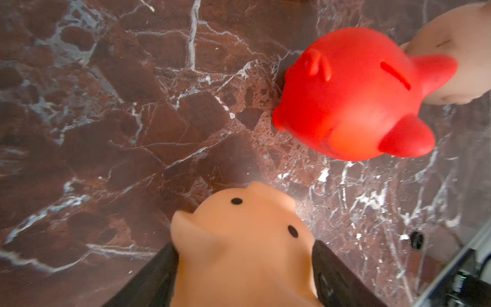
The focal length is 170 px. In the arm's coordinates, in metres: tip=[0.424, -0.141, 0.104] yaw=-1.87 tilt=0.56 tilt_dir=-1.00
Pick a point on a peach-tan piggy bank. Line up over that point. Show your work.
Peach-tan piggy bank: at (444, 32)
Going straight down, the gripper lands at: (212, 200)
Offset right in the picture ≈ 0.285 m
Offset up in the picture ≈ 0.184 m
Picture right, in the arm's axes = (cos(yaw), sin(yaw)) = (cos(-1.87), sin(-1.87)) = (-0.295, -0.956)
Picture up, in the arm's axes = (-sin(yaw), cos(yaw)) = (0.956, -0.295)
Move = offset right × picture right + offset up × picture up = 0.285 × (-0.295, -0.956) + 0.184 × (0.956, -0.295) = (0.092, -0.327) m
Target = tip + move = (0.424, -0.141) + (0.092, -0.327) = (0.516, -0.468) m
Distance to move = √(0.092² + (-0.327)²) = 0.340 m
Lined up before moving (within 0.02 m)? 0.340 ≥ 0.02, so no
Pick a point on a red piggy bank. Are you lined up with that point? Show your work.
Red piggy bank: at (357, 87)
Going straight down, the gripper lands at: (212, 200)
Offset right in the picture ≈ 0.082 m
Offset up in the picture ≈ 0.090 m
Picture right, in the arm's axes = (cos(yaw), sin(yaw)) = (cos(-1.87), sin(-1.87)) = (-0.295, -0.956)
Picture up, in the arm's axes = (-sin(yaw), cos(yaw)) = (0.956, -0.295)
Move = offset right × picture right + offset up × picture up = 0.082 × (-0.295, -0.956) + 0.090 × (0.956, -0.295) = (0.062, -0.105) m
Target = tip + move = (0.424, -0.141) + (0.062, -0.105) = (0.486, -0.246) m
Distance to move = √(0.062² + (-0.105)²) = 0.122 m
Lined up (within 0.02 m)? 0.122 ≥ 0.02, so no
